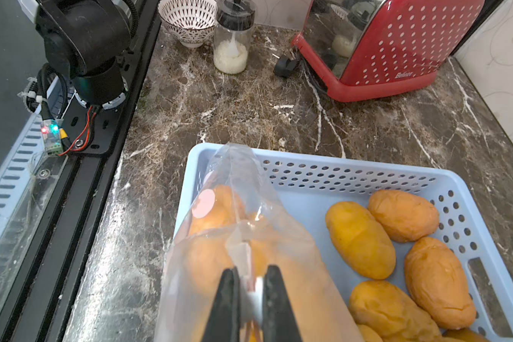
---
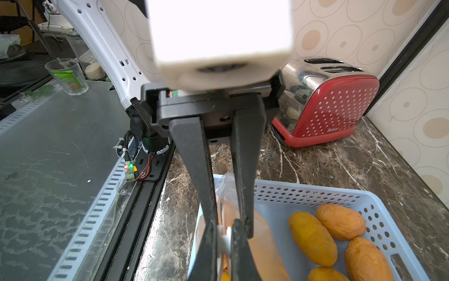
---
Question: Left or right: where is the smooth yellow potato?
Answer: Right

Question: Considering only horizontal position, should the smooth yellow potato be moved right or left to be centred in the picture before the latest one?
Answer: Left

